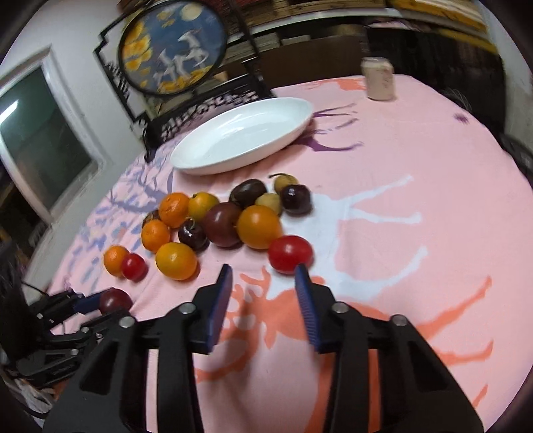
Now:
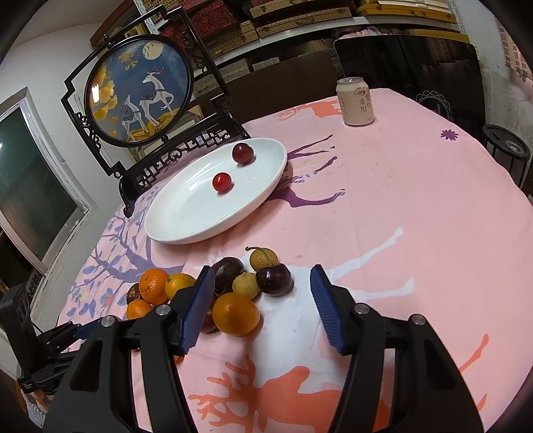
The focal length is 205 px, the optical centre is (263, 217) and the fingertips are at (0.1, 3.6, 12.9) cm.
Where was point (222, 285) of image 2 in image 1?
[246, 201]
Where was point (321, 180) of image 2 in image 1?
[342, 134]
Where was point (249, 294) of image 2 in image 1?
[271, 208]
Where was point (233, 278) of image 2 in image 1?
[256, 196]
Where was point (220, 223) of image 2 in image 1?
[246, 153]
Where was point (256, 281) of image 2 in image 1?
[279, 199]
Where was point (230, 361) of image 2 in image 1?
[245, 273]
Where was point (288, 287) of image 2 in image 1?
[309, 207]
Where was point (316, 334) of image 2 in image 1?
[332, 248]
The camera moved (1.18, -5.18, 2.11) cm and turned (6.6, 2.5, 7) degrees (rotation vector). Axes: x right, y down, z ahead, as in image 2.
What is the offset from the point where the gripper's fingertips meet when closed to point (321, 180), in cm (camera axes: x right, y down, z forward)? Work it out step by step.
Match in image 1: (342, 134)
Lens distortion: too large to triangulate
Depth by eye ≈ 25.6 cm
Right of the camera ≈ 7.6 cm
Down from the camera ≈ -4.8 cm
From the fingertips = (right, down, depth) − fingertips = (7.6, -4.8, 25.6) − (0.1, 3.6, 12.9) = (7.5, -8.4, 12.7) cm
Between the fingers? no
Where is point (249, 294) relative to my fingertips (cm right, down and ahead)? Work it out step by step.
Match in image 1: (271, 208)
Lens distortion: small
Corrected for the turn = (271, 208) rotated by (-6.6, -2.5, -7) degrees = (262, 231)
Parallax in y = 231 − 294 = -63 px
Pixels from centre = 231 − 217 = 14 px
Depth = (focal length × move down − pixels from centre × move ahead) / parallax = (205 × (-5.18) − 14 × 2.11) / (-63) = (-1061.9 − 29.54) / (-63) = -1091.44 / (-63) = 17.3 cm
Right of the camera ≈ -1.3 cm
Down from the camera ≈ 6.9 cm
From the fingertips = (right, down, depth) − fingertips = (-1.3, 6.9, 17.3) − (0.1, 3.6, 12.9) = (-1.4, 3.3, 4.4) cm
Between the fingers? no
